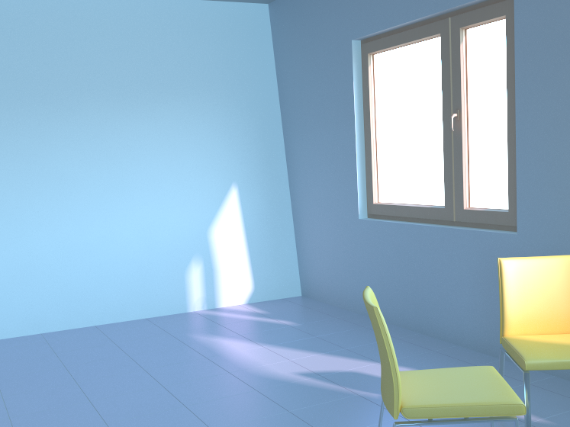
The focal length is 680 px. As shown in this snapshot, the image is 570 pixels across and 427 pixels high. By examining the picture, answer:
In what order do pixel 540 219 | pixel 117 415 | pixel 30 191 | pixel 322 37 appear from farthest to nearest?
1. pixel 322 37
2. pixel 30 191
3. pixel 540 219
4. pixel 117 415

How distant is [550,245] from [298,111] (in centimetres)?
265

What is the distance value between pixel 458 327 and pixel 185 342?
1.75 m

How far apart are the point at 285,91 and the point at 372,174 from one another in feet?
4.35

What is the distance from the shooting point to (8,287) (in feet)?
15.7

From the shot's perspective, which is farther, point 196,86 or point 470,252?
point 196,86

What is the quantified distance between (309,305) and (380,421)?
9.46ft

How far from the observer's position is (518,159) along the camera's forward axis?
357cm

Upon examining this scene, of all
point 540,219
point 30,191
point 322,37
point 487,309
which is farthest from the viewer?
point 322,37

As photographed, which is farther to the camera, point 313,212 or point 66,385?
point 313,212

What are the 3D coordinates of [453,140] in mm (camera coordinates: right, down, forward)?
(1001, -432, 4063)

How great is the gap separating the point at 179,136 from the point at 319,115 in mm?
1119

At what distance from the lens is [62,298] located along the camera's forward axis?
4.94 metres

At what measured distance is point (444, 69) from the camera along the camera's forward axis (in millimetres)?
4085

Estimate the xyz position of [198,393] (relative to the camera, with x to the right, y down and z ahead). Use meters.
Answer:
(-0.45, 0.93, 3.46)

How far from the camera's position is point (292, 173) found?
5.74 m

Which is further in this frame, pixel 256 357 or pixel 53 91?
pixel 53 91

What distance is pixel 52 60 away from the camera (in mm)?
4988

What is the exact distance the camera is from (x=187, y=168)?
17.7 feet

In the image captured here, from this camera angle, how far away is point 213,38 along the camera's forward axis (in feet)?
18.4

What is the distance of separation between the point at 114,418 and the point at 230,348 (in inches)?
47.1

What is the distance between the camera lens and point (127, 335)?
4721mm

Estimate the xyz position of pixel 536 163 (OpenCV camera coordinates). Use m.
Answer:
(1.27, -0.25, 3.47)
